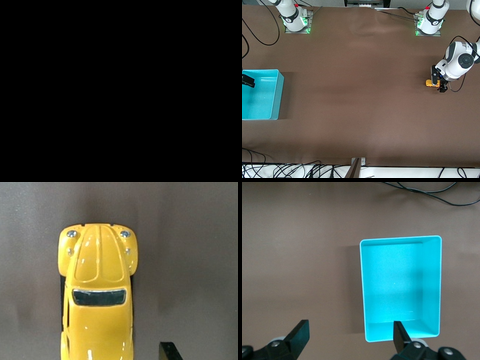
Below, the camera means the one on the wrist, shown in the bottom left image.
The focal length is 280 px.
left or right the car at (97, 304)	right
